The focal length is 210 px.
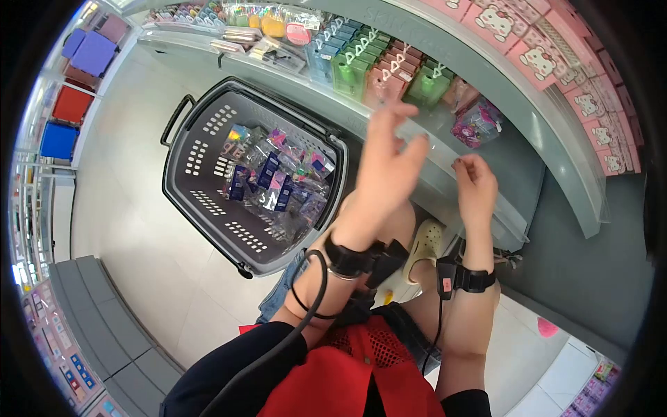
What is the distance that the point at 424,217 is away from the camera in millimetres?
802

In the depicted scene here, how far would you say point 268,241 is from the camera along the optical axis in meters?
0.575

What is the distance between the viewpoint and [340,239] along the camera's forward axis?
0.236 meters

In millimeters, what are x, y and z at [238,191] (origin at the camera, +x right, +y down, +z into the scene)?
(-309, -69, 634)

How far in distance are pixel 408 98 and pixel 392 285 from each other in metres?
0.686

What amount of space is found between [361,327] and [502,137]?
0.552m

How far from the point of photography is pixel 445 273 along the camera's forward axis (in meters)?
0.291

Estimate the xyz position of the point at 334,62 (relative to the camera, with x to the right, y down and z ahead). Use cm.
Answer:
(-0.1, -26.5, 30.8)

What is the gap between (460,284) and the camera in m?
0.282

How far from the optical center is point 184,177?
20.53 inches

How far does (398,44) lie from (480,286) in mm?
439

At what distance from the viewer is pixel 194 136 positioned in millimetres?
502

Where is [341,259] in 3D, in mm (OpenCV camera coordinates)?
(7, 52, 239)

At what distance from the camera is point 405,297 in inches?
32.56

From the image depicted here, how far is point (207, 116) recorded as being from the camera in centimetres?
49.4
